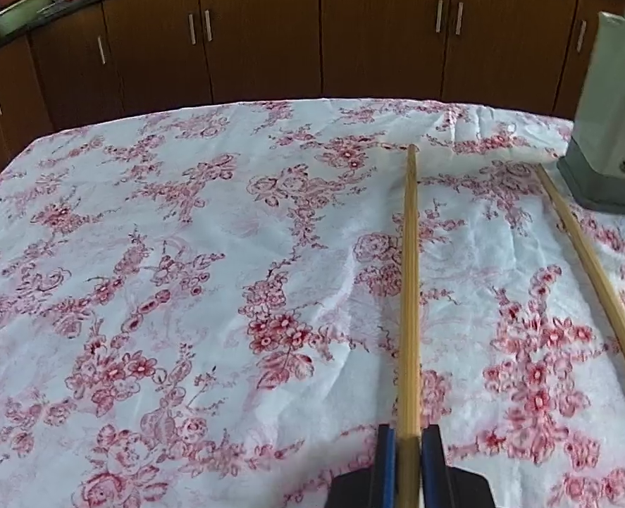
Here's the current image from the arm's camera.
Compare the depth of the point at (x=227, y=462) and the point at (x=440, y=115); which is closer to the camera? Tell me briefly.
The point at (x=227, y=462).
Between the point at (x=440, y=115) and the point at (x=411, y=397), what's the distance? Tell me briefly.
Close to 224 mm.
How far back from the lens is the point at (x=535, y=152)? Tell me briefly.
About 244 mm.
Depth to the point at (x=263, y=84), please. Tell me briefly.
Approximately 1327 mm.
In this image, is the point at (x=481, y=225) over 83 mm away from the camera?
Yep.
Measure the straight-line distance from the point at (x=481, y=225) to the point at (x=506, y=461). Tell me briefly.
116 mm or so.
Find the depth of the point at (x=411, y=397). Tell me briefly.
About 125 mm.
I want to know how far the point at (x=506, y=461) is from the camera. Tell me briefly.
I'd say 108 mm.
